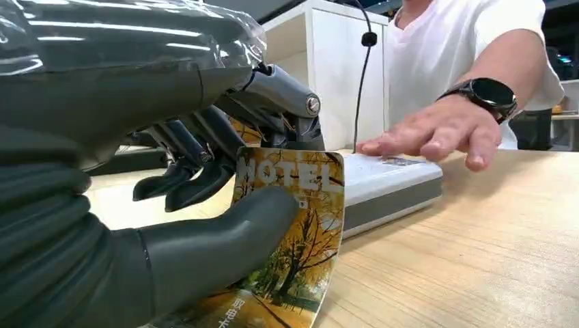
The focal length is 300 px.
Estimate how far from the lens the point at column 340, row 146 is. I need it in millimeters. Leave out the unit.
539

